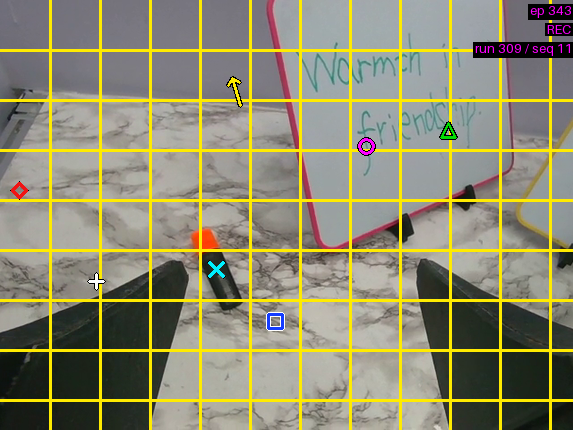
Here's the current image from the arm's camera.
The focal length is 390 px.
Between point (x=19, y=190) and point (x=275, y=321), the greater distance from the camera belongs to point (x=19, y=190).
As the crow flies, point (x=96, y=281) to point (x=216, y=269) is 4.9 inches.
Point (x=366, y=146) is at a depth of 19.0 inches.
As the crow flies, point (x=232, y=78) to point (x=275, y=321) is 16.8 inches.
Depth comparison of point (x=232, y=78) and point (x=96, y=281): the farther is point (x=232, y=78).
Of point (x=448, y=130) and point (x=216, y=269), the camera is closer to point (x=216, y=269).
